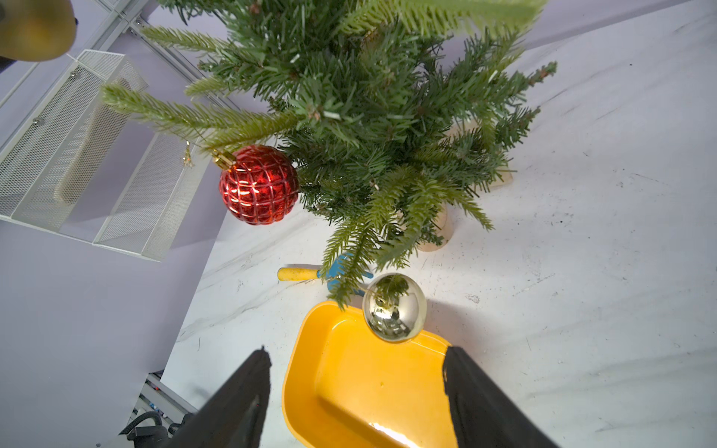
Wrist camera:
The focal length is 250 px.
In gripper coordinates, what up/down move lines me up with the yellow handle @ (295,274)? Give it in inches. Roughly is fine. Down: 9 inches.
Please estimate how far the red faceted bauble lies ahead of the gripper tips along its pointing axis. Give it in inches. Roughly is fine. Approximately 4 inches.
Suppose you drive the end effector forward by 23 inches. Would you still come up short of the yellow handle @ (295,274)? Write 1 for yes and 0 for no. 0
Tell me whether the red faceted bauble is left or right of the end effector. Left.
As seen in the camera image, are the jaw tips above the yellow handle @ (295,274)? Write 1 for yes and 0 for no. 0.
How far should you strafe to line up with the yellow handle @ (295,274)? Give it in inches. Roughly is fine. Left: 5 inches.
